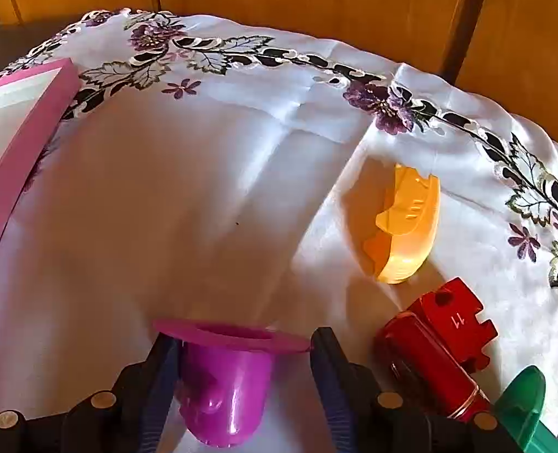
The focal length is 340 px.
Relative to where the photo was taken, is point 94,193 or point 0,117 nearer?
point 94,193

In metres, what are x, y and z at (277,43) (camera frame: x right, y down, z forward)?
(0.002, -0.170, 0.281)

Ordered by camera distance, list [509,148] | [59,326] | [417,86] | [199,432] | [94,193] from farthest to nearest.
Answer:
1. [417,86]
2. [509,148]
3. [94,193]
4. [59,326]
5. [199,432]

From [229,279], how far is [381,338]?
7.2 cm

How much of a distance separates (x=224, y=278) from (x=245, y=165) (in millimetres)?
71

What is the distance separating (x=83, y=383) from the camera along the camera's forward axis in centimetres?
11.5

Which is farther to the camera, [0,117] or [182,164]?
[0,117]

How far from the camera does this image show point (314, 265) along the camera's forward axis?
158 mm

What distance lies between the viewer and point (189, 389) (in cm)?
10.0

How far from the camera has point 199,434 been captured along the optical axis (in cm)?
10.0

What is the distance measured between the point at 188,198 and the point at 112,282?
0.194 ft

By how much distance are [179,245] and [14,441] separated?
118 mm

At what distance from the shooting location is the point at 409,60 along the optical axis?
32.6 centimetres

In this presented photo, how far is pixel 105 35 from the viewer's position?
0.298 meters

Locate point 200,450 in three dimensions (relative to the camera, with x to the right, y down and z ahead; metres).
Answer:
(-0.029, 0.087, 0.108)

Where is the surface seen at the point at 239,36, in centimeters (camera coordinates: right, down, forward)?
(-3.4, -18.4, 28.8)

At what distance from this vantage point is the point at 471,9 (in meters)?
0.246

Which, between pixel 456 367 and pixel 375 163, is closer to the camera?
pixel 456 367

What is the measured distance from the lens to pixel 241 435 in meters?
0.102

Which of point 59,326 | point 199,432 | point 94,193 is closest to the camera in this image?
point 199,432

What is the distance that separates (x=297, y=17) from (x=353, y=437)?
0.396m

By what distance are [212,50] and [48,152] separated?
0.164 metres

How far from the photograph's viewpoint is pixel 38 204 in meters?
0.162
